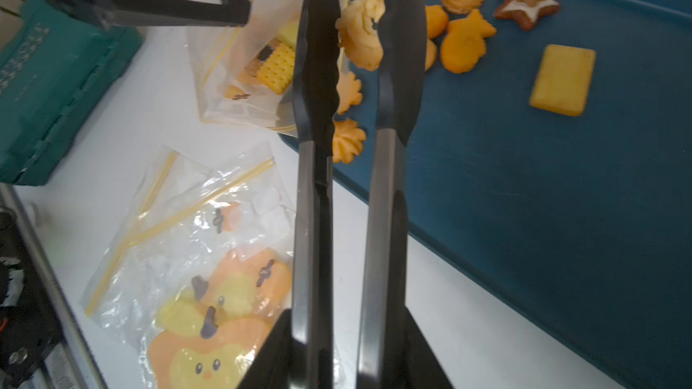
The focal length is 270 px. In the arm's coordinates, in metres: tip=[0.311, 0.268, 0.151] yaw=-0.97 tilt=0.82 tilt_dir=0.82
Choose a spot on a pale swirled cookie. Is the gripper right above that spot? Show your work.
Pale swirled cookie: pixel (361, 31)
Spot straight below the gripper: (340, 324)
Gap right in the picture ≈ 0.011 m
Gap up in the picture ≈ 0.105 m
Picture right, in the arm's axes = (cos(yaw), sin(yaw)) = (cos(-0.97), sin(-0.97)) = (0.565, -0.825)
Picture up, in the arm's axes = (-sin(yaw), cos(yaw)) = (0.825, 0.565)
Move = gap right × picture right + gap up × picture up = 0.011 × (0.565, -0.825) + 0.105 × (0.825, 0.565) = (0.093, 0.050) m
New position = tip + move = (0.311, 0.268) + (0.093, 0.050) = (0.404, 0.318) m
Length of the move = √(0.093² + 0.050²) = 0.106 m
Lined up (within 0.02 m)? 0.106 ≥ 0.02, so no
